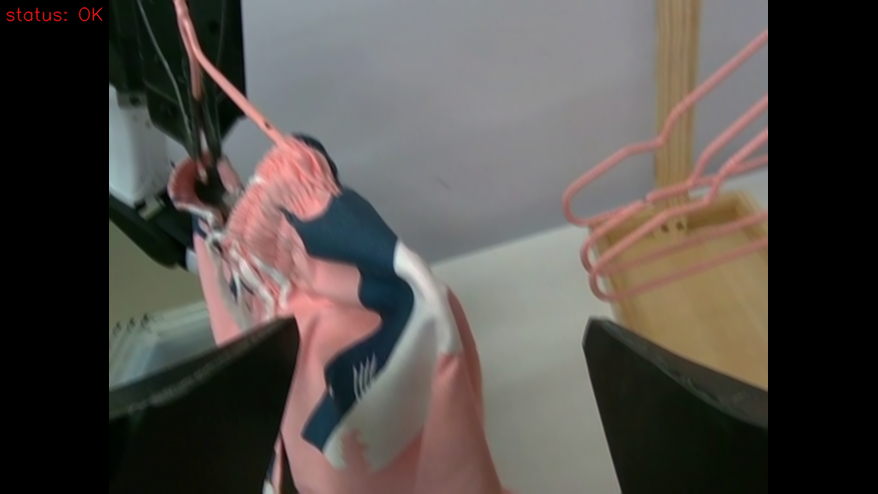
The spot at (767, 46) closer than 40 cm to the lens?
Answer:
No.
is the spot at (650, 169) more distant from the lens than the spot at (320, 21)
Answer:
Yes.
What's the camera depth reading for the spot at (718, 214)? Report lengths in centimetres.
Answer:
78.1
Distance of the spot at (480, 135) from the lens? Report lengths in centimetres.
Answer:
82.9
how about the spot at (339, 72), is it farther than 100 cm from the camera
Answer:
No.
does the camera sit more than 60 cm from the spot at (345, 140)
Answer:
Yes.
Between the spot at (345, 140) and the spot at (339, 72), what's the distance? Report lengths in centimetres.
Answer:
11.0
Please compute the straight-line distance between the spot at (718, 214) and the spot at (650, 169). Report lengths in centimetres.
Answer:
16.1
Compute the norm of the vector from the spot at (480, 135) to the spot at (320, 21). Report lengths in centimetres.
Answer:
29.5
